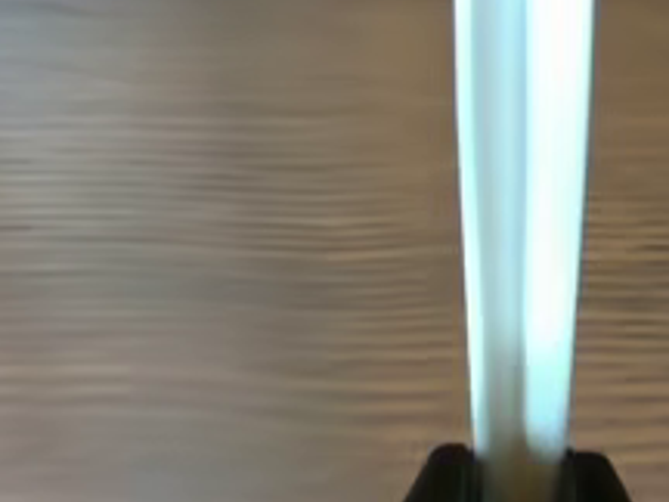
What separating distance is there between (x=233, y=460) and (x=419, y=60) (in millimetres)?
78

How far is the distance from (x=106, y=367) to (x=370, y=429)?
0.158 ft

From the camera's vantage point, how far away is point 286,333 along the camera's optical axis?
0.596ft

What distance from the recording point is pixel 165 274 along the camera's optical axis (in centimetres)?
18.5

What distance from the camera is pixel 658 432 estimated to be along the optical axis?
0.170m

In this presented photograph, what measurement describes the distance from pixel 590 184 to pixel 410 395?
0.158ft

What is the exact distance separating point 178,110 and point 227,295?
0.033 metres

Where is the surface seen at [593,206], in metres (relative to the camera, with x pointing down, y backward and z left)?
(-0.007, -0.163, -0.043)

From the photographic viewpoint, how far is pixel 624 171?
161mm

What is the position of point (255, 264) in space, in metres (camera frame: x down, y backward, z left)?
(0.002, -0.180, 0.013)

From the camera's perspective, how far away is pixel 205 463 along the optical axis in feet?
0.625

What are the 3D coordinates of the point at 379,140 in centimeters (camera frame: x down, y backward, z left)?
(-1.9, -17.0, -0.8)

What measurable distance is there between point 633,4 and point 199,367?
9.8 cm

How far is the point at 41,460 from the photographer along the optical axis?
0.198 m

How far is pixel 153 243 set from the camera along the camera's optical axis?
18.4 cm

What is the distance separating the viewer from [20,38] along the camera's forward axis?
0.181 metres

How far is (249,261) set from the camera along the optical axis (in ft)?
0.592

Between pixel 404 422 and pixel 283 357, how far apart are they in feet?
0.078
